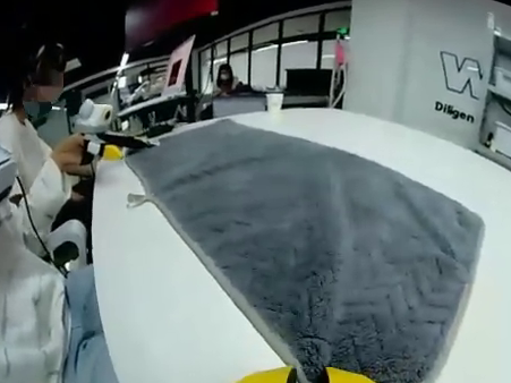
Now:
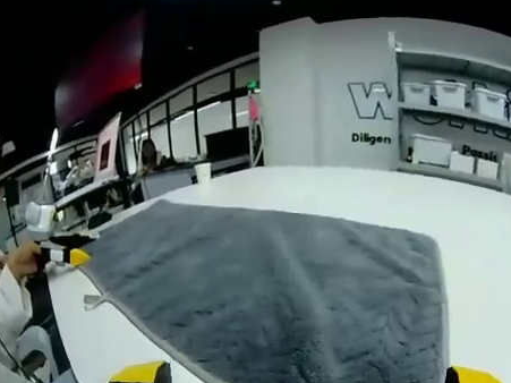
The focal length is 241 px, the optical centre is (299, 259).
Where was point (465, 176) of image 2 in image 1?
out of view
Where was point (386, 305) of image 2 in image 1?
[410, 264]
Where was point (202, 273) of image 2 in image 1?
[246, 189]
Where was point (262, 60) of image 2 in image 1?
[354, 9]
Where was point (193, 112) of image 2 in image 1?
[277, 46]
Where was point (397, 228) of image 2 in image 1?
[449, 197]
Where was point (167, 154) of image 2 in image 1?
[244, 81]
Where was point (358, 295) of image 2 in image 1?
[387, 245]
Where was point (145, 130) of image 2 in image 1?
[224, 56]
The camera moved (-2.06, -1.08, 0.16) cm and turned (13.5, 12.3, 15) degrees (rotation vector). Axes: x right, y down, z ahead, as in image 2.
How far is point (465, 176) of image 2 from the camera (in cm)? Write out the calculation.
Match in image 1: out of view, so can't triangulate
Depth by eye ≈ 172.8 cm
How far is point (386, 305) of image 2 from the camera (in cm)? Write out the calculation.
Match in image 1: (410, 264)
Lens distortion: too large to triangulate
Depth by eye ≈ 20.6 cm
